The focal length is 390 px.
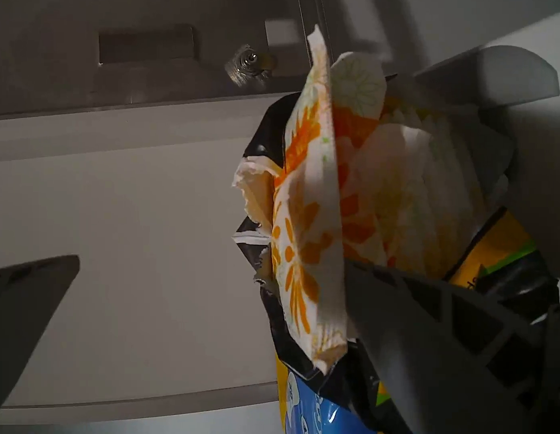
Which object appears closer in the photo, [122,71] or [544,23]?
[544,23]

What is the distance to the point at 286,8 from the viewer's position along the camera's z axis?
345 mm

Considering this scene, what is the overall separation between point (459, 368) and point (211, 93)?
0.931 feet

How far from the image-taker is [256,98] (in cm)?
31.7

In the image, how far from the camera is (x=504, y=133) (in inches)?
7.48

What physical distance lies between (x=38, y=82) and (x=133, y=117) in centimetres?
8.6

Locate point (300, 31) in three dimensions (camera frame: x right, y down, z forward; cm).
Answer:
(2.6, -17.5, 36.0)

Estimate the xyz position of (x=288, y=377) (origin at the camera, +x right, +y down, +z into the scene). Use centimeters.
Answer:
(0.9, 12.3, 31.1)

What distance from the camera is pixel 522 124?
7.01 inches

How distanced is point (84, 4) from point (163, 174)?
14.79 inches

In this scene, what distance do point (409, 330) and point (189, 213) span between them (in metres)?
0.60

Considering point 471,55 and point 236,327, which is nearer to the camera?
point 471,55

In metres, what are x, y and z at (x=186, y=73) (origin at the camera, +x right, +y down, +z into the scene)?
(-0.074, -0.118, 0.307)

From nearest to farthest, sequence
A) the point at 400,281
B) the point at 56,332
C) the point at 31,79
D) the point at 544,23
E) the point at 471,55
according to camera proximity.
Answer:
1. the point at 400,281
2. the point at 544,23
3. the point at 471,55
4. the point at 31,79
5. the point at 56,332

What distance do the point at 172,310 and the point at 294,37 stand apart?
0.50 m

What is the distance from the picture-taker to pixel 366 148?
0.15 m

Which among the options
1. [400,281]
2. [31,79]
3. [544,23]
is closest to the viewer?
[400,281]

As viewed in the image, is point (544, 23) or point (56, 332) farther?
point (56, 332)

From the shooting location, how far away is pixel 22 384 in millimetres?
615

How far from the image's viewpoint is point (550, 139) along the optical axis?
0.17 meters

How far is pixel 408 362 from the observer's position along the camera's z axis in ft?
0.29

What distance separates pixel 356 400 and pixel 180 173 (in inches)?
21.83

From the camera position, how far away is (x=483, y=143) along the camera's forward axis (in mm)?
197
